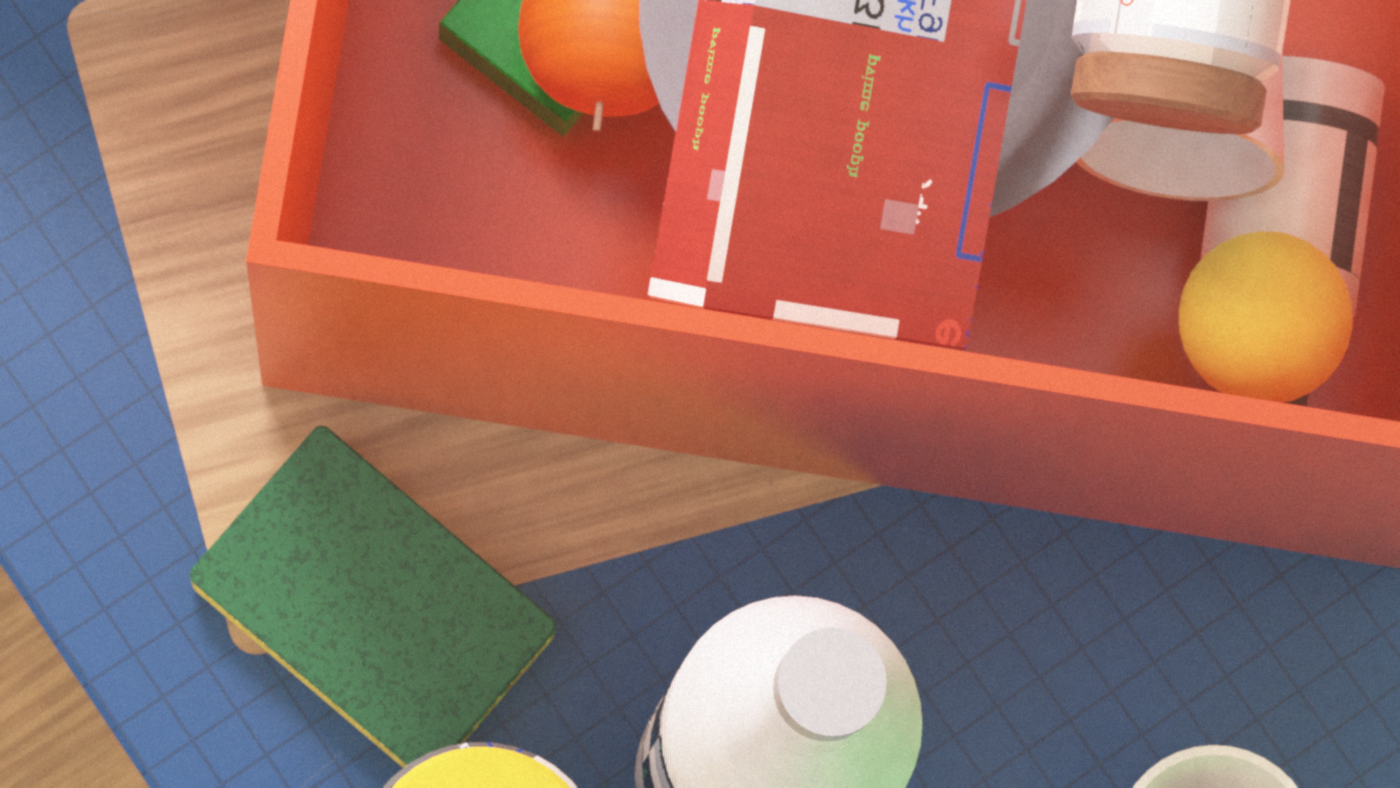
Please work out how wide the sponge at x=372, y=601 is. [feet] Just the number. -> 0.2
Looking at this picture, how long is the sponge at x=372, y=601, in feet? Just the number. -> 0.3
Which is closest to the camera between the bottle at x=786, y=705 and the sponge at x=372, y=601? -> bottle
Can you tell how far the jar at x=1178, y=61 is from the camera, in feet? Just the number. -> 4.8
